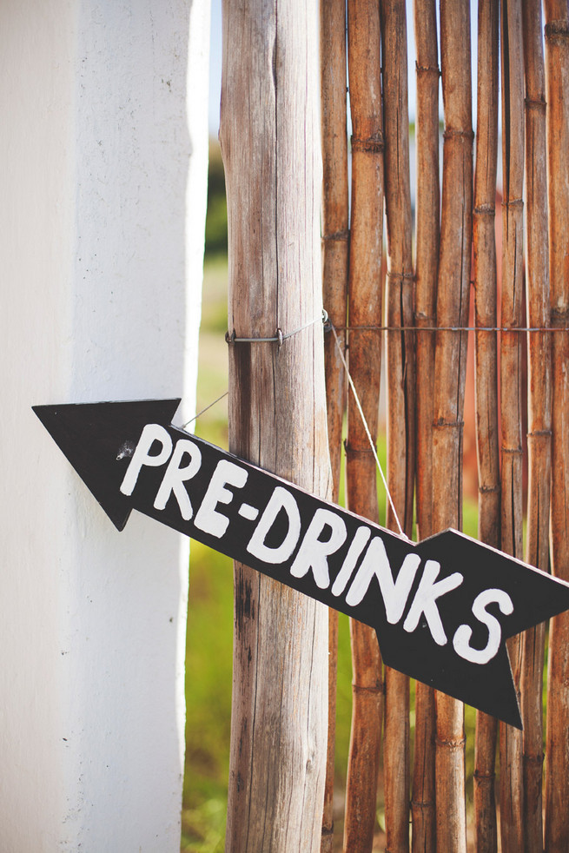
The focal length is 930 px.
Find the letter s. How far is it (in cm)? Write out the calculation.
Pixel: (487, 622)
Endpoints: (468, 660), (500, 590)
Apparent span = √((500 − 468)² + (660 − 590)²) = 77 px
Physical span ≈ 7.0 cm
Depth = focal length × physical span / apparent span = 930 × 7.0 / 77 = 84.5 cm
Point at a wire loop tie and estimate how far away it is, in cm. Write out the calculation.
Pixel: (277, 334)
Endpoints: (226, 342), (327, 322)
Apparent span = √((327 − 226)² + (342 − 322)²) = 103 px
Physical span ≈ 9.6 cm
Depth = focal length × physical span / apparent span = 930 × 9.6 / 103 = 86.7 cm
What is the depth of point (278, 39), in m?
0.864
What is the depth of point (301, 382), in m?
0.885
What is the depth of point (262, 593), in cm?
88.9
